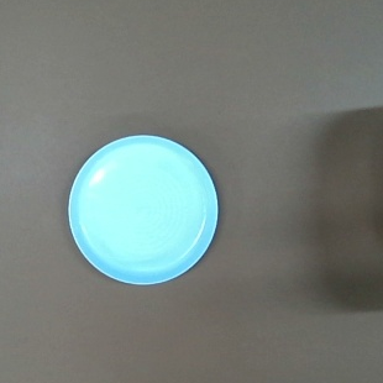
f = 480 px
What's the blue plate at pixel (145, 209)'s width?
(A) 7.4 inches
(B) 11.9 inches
(A)

